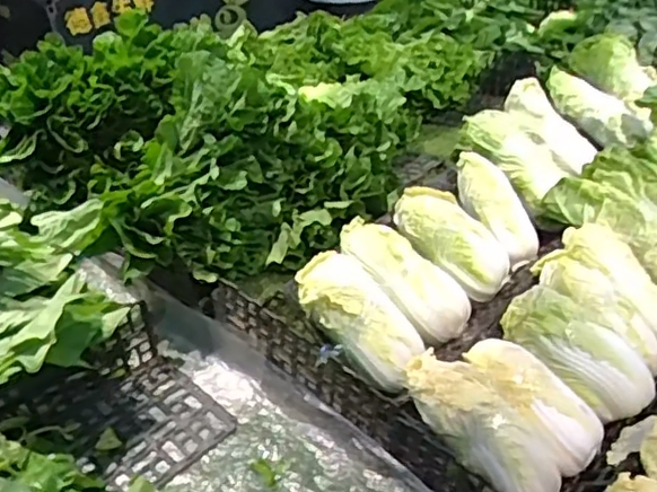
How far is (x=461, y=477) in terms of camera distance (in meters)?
0.756

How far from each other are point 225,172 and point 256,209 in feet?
0.241

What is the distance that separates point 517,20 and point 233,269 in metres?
1.291

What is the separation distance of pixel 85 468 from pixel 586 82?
1.146 metres

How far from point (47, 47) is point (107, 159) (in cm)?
23.2

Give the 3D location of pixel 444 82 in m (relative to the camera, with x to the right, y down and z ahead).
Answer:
(0.250, -0.352, 1.475)

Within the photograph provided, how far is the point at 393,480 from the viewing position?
0.806 m

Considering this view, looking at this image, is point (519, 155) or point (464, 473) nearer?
point (464, 473)

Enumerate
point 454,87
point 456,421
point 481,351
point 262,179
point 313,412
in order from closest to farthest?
point 456,421
point 481,351
point 313,412
point 262,179
point 454,87

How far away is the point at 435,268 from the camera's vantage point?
93.2cm

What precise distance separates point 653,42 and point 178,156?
3.358 ft

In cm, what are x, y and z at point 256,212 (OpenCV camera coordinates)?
(-11.0, -5.1, 105.3)

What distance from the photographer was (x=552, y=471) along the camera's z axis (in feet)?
2.341

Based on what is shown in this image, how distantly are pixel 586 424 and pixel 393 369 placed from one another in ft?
0.743

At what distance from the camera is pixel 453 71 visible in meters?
1.475

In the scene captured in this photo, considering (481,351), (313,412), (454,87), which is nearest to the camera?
(481,351)

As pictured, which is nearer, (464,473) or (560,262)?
(464,473)

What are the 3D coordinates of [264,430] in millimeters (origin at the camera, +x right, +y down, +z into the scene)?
(-83, 239, 890)

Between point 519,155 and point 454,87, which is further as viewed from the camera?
point 454,87

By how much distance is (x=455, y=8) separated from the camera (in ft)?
6.938

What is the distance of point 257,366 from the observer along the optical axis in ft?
3.084

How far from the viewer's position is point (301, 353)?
87.2 cm

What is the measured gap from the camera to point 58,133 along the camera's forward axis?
1131mm
